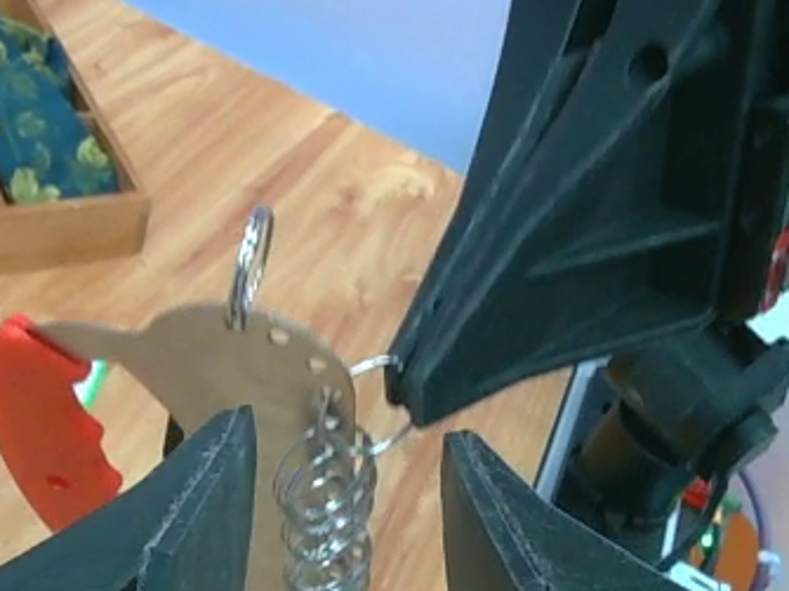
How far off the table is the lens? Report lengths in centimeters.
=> The camera is at 41 cm.
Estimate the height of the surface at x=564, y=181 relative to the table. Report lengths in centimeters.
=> Its height is 32 cm.
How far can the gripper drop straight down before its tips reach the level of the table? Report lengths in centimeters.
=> The drop is 29 cm.
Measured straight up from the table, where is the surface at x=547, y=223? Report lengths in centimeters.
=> Its height is 31 cm.
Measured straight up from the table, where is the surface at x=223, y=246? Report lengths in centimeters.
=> It's 0 cm up.
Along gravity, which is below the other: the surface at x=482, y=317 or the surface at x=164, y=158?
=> The surface at x=164, y=158 is lower.
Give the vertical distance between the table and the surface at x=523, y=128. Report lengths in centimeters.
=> Its height is 32 cm.
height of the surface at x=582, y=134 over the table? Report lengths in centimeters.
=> Its height is 33 cm.
